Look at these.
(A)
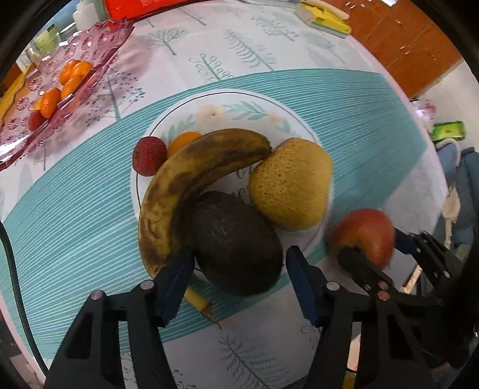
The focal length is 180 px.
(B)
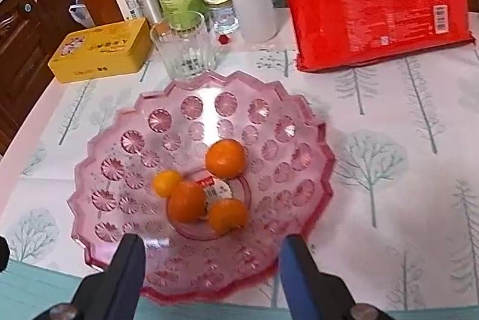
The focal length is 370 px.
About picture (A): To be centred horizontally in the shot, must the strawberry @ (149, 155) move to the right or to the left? Right.
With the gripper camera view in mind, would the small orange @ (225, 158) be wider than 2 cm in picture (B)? Yes.
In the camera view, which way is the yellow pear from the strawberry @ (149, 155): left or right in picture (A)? Right.
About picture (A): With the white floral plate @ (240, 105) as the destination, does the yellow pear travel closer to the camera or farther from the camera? Farther.
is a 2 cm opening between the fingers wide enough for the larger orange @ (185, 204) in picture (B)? No.
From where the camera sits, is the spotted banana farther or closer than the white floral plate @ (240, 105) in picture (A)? Closer.
